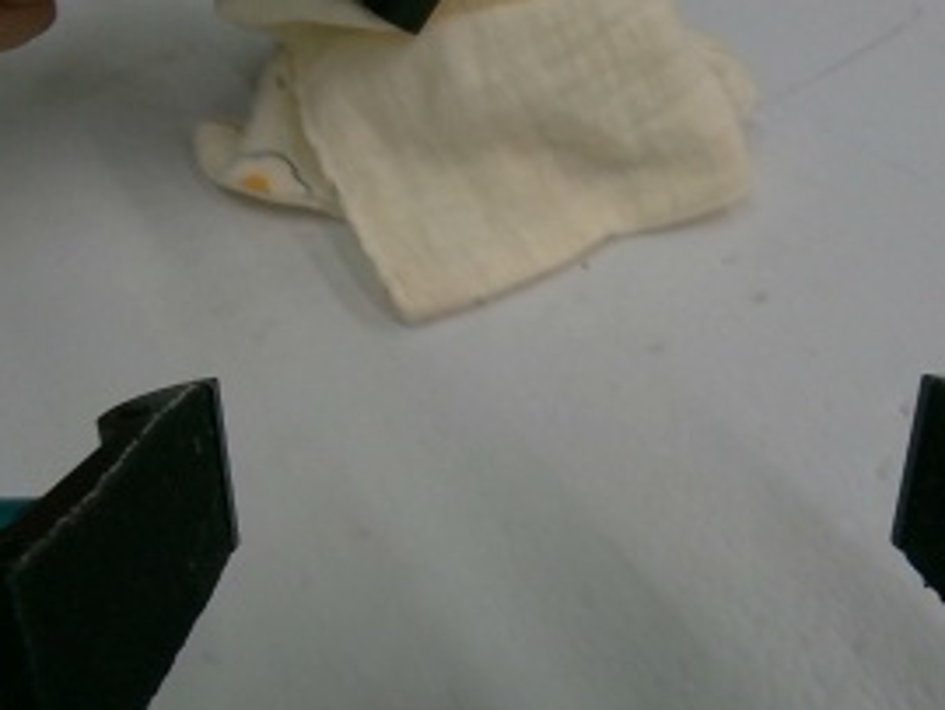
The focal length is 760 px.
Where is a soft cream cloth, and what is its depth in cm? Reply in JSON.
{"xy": [516, 134], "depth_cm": 19.8}
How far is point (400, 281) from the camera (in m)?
0.190
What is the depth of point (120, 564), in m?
0.073
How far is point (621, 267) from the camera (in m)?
0.196
